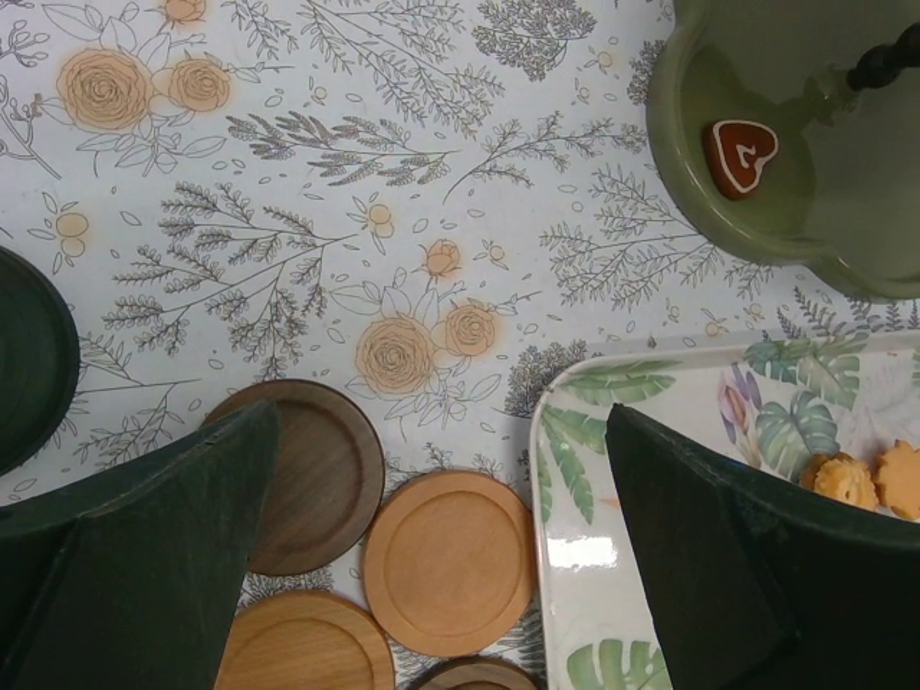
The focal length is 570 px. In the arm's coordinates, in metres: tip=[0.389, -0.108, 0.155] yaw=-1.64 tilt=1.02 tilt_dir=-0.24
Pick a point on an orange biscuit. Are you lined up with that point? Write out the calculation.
Orange biscuit: at (899, 463)
Going straight down, the gripper lands at: (375, 418)
Offset right in the image ≈ 0.301 m
Offset up in the image ≈ -0.024 m
Image right, in the arm's axes = (cos(yaw), sin(yaw)) = (cos(-1.64), sin(-1.64)) = (-0.069, -0.998)
Image up, in the arm's axes = (-sin(yaw), cos(yaw)) = (0.998, -0.069)
Move = offset right × image right + offset up × image up = 0.301 × (-0.069, -0.998) + (-0.024) × (0.998, -0.069) = (-0.045, -0.299) m
New position = tip + move = (0.389, -0.108) + (-0.045, -0.299) = (0.344, -0.407) m
Length of the move = √((-0.045)² + (-0.299)²) = 0.302 m
Lined up (within 0.02 m)? 0.302 ≥ 0.02, so no
